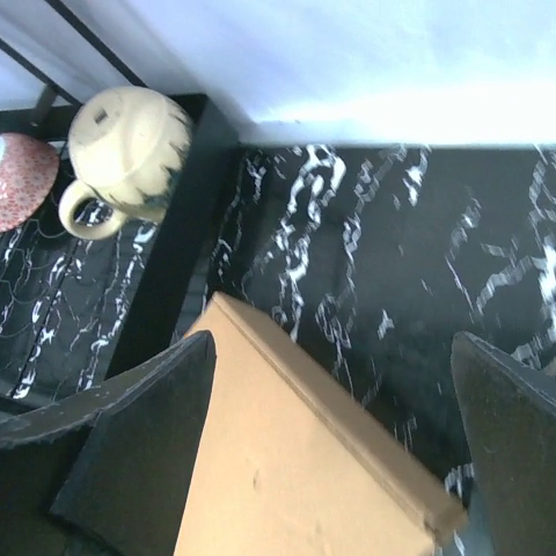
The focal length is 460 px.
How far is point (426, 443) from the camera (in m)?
0.26
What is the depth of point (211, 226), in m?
0.39
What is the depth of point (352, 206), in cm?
33.5
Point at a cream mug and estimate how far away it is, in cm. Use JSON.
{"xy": [125, 152], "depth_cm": 33.1}
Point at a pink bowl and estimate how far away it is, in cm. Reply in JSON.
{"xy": [2, 178], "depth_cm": 45.6}
